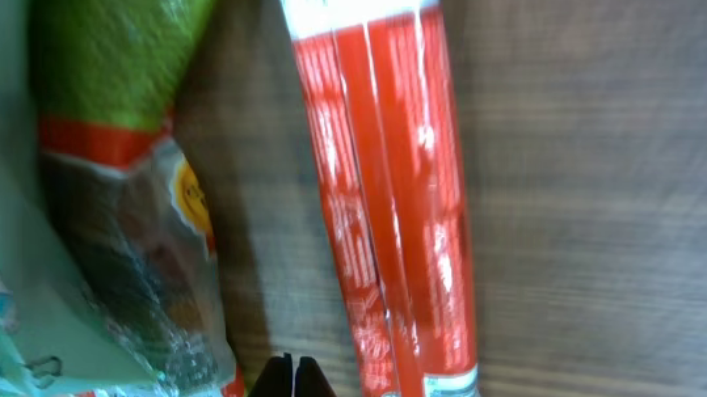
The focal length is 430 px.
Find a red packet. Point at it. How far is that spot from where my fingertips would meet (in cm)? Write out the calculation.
Where the fingertips would meet: pixel (291, 376), depth ≈ 9.5 cm
Red packet: pixel (367, 29), depth ≈ 7.3 cm
Ahead = object depth - fingertip depth = 7.3 - 9.5 = -2.2 cm
Right of the fingertips ≈ 1.3 cm
Down from the fingertips ≈ -6.8 cm
Total distance = √(ahead² + right² + down²) = √((-2.2)² + 1.3² + (-6.8)²) = 7.3 cm
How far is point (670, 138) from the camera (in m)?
0.08
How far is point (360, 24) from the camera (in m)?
0.07
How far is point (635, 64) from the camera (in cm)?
7.6
